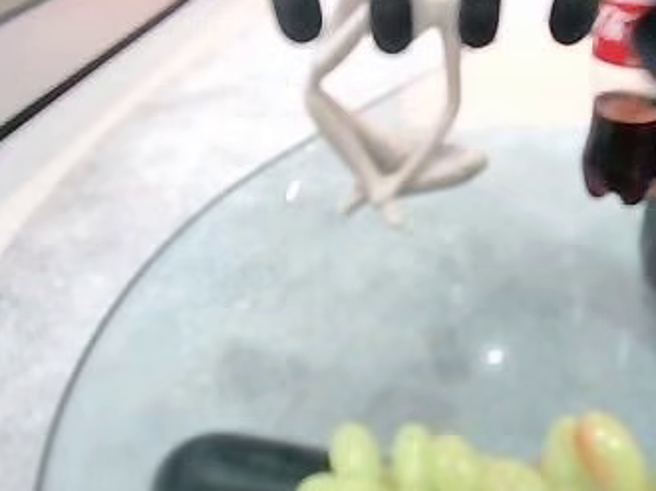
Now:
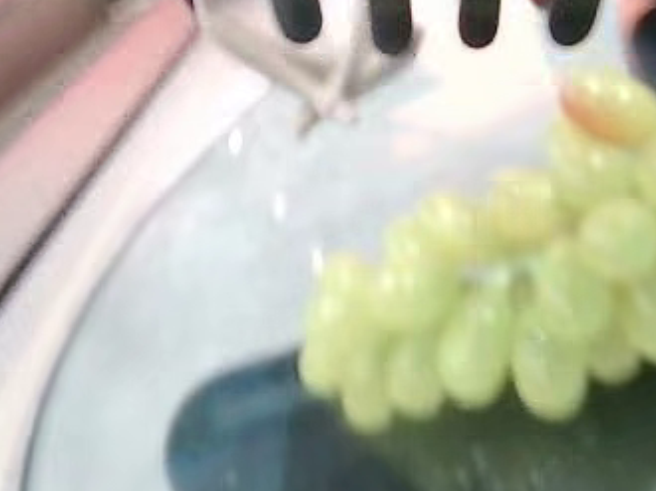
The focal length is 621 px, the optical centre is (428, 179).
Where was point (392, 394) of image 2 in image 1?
out of view
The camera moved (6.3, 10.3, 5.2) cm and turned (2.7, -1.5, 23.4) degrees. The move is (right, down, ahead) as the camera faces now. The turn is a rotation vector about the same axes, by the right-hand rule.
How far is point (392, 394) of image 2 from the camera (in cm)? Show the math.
Match in image 1: out of view, so can't triangulate
Depth by eye ≈ 19.5 cm
